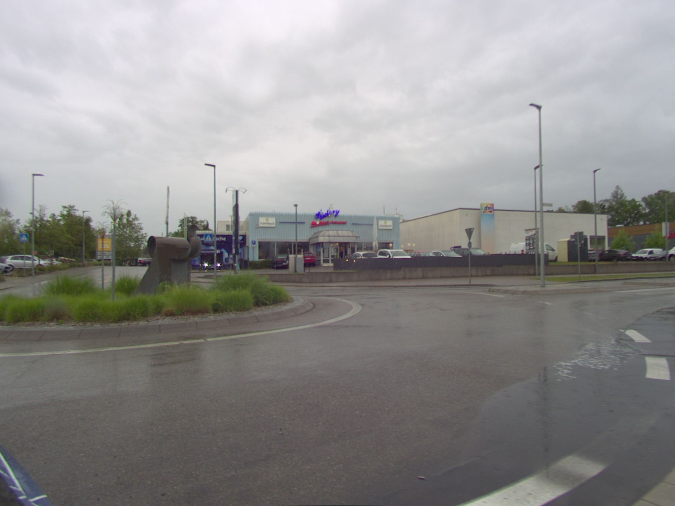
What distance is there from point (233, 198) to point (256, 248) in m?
15.8

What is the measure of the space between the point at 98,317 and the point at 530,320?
9.84m

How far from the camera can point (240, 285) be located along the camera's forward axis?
13.0m

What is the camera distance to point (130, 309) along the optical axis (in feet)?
31.6

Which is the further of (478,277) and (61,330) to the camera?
(478,277)

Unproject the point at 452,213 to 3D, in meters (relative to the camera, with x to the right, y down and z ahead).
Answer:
(13.97, -4.60, 51.09)

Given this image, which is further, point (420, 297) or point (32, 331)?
point (420, 297)

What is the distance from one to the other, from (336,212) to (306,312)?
127ft

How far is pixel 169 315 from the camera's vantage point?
10.1m

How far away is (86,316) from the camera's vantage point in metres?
9.55

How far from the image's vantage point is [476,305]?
1252cm

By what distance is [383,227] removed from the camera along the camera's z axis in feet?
169

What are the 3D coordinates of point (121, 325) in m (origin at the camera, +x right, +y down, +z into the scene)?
(-4.82, 1.57, 9.39)

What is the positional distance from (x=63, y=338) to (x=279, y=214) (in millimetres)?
39856

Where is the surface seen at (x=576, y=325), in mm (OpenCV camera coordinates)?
(5134, 1516, 9050)

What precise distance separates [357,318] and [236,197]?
76.8ft

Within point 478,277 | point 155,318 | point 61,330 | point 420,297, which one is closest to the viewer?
point 61,330

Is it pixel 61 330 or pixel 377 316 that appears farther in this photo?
pixel 377 316

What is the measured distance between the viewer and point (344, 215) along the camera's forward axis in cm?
5017

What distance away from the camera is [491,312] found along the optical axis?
35.9 feet

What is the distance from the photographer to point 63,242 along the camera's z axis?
43.2 meters

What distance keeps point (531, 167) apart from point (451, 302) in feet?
31.2

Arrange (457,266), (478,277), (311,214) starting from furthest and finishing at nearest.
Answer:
(311,214) > (457,266) > (478,277)
